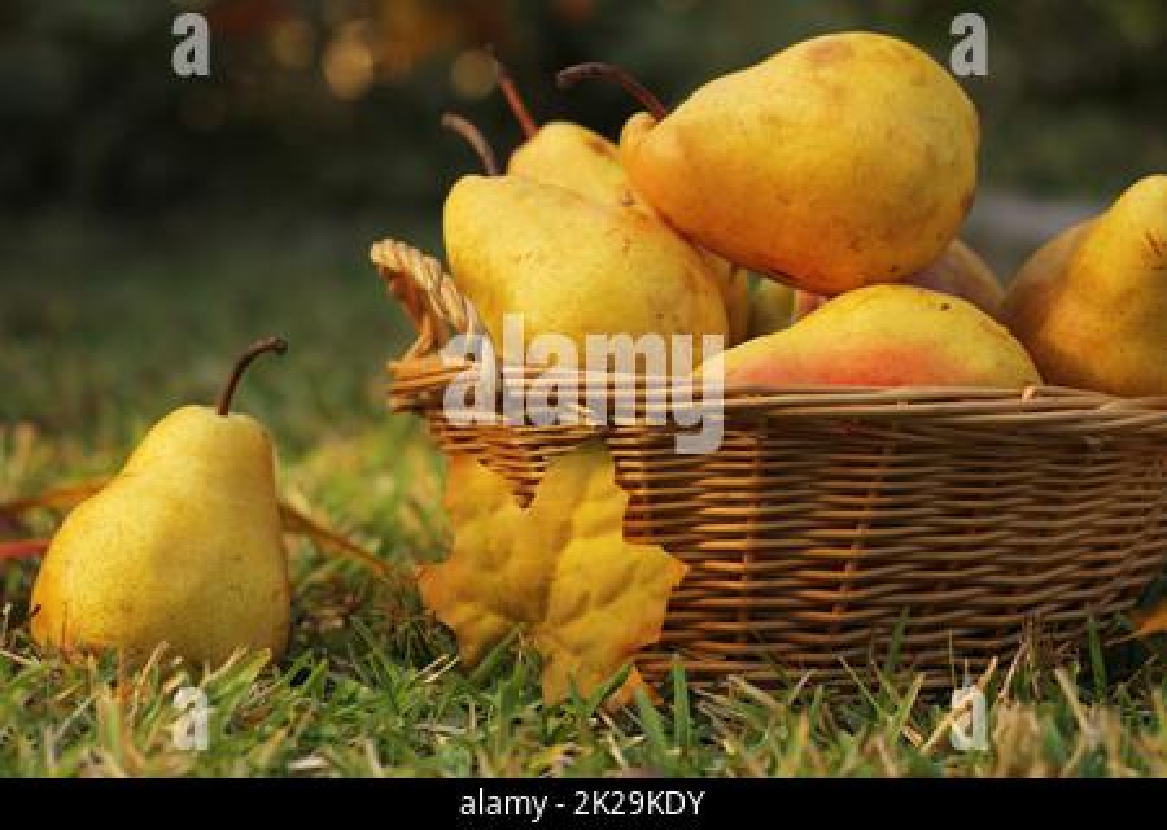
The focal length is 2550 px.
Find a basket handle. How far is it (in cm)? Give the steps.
Location: (426, 296)
Edges: (382, 239), (455, 333)
Apparent size = sqrt((455 - 382)^2 + (333 - 239)^2) = 119 px
Real size: about 3.4 cm
Depth = focal length * real size / apparent size = 2550 * 3.4 / 119 = 72.9 cm
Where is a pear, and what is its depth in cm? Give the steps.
Location: (815, 162)
Edges: (623, 162), (971, 162)
Apparent size = 971 - 623 = 348 px
Real size: about 9.9 cm
Depth = focal length * real size / apparent size = 2550 * 9.9 / 348 = 72.5 cm
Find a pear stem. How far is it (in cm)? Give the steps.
Location: (618, 79)
Edges: (566, 68), (667, 107)
Apparent size = sqrt((667 - 566)^2 + (107 - 68)^2) = 108 px
Real size: about 3.2 cm
Depth = focal length * real size / apparent size = 2550 * 3.2 / 108 = 75.6 cm
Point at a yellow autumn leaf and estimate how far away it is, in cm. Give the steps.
Location: (551, 571)
Edges: (447, 509), (660, 636)
Apparent size = sqrt((660 - 447)^2 + (636 - 509)^2) = 248 px
Real size: about 6.8 cm
Depth = focal length * real size / apparent size = 2550 * 6.8 / 248 = 69.9 cm
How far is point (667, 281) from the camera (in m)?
0.723
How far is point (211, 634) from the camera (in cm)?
70.9
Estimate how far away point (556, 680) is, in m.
0.693
